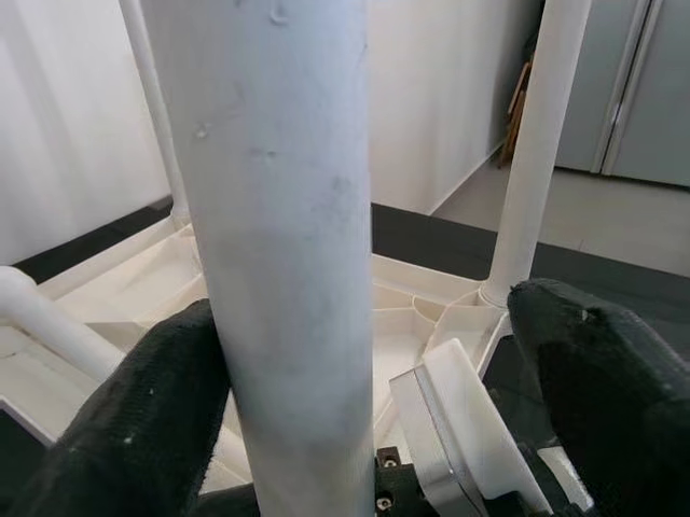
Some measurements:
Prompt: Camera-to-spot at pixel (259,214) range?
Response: Estimated at 0.064 meters.

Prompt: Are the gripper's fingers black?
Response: Yes, the gripper's fingers are black.

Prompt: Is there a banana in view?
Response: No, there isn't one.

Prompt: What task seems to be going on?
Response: The gripper seems to be handling or assembling a white piece of furniture with tubular legs.

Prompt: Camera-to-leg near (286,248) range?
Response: Maybe 0.066 meters.

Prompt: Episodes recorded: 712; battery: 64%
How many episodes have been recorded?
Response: 712 episodes

